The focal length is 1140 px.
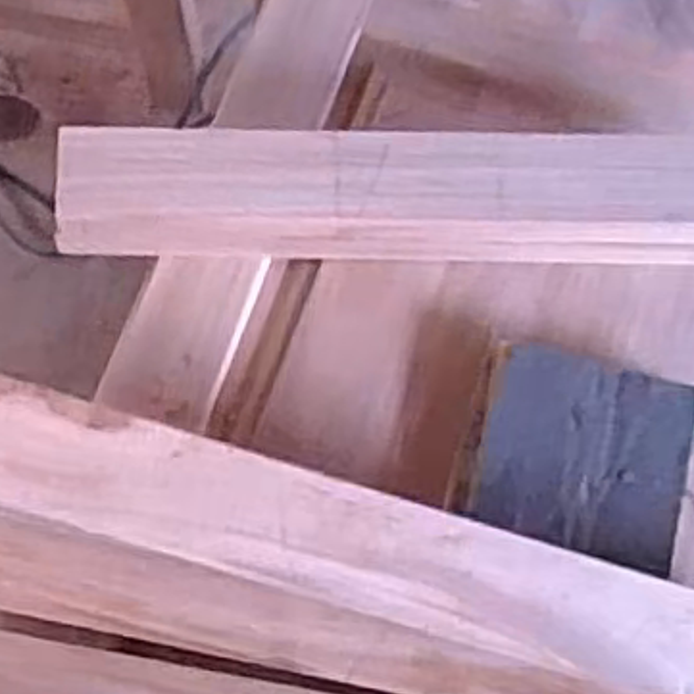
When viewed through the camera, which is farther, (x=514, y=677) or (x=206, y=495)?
(x=514, y=677)

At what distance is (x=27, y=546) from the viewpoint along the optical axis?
52.2 centimetres

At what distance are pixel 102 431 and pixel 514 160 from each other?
0.249 meters

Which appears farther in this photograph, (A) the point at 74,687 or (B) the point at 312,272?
(B) the point at 312,272

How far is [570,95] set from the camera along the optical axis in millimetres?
657

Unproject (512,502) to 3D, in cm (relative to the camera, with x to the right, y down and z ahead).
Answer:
(8.0, 7.6, 57.6)

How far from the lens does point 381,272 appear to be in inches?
24.08

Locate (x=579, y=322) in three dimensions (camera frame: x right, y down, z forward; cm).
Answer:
(12.0, -1.4, 61.3)

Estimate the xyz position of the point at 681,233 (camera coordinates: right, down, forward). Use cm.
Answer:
(16.5, -5.7, 59.0)

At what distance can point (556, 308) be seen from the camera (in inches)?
24.07

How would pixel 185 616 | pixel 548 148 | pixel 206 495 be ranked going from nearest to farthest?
1. pixel 206 495
2. pixel 185 616
3. pixel 548 148

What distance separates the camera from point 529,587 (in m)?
0.493

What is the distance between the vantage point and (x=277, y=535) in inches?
18.55

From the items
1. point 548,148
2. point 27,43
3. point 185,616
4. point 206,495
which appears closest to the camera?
point 206,495

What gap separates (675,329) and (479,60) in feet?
0.604

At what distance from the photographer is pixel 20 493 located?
449 mm

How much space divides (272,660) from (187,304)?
18.0 centimetres

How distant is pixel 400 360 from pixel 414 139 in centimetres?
11.3

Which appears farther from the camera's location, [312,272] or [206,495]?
[312,272]

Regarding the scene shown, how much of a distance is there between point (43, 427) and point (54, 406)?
0.41 inches

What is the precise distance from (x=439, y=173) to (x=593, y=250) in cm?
9.8

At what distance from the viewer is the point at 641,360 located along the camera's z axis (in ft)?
2.011

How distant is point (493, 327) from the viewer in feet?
1.986
